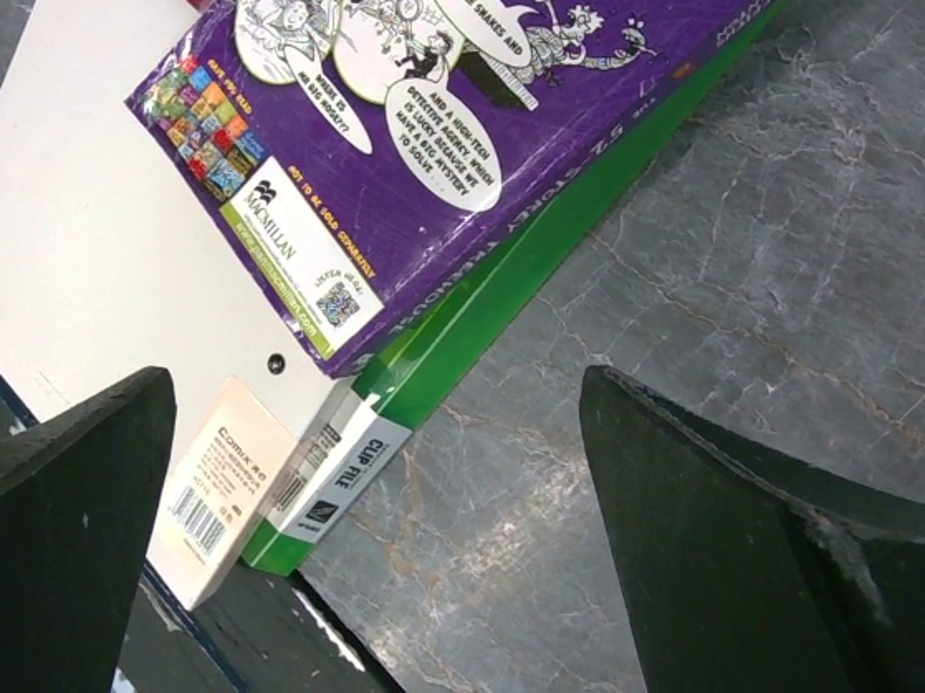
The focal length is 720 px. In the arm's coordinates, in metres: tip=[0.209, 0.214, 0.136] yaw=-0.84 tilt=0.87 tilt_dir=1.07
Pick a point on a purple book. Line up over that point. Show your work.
Purple book: at (447, 40)
Spot straight below the gripper: (504, 319)
Error right in the image ≈ -0.008 m
Error up in the image ≈ 0.089 m
Image right, in the arm's axes = (cos(yaw), sin(yaw)) = (cos(-0.84), sin(-0.84)) = (0.667, -0.745)
Image up, in the arm's axes = (-sin(yaw), cos(yaw)) = (0.745, 0.667)
Move = error right × image right + error up × image up = -0.008 × (0.667, -0.745) + 0.089 × (0.745, 0.667) = (0.061, 0.065) m
New position = tip + move = (0.209, 0.214) + (0.061, 0.065) = (0.270, 0.279) m
Distance to move = √(0.061² + 0.065²) = 0.089 m
Lined up before moving (within 0.02 m)? 0.089 ≥ 0.02, so no
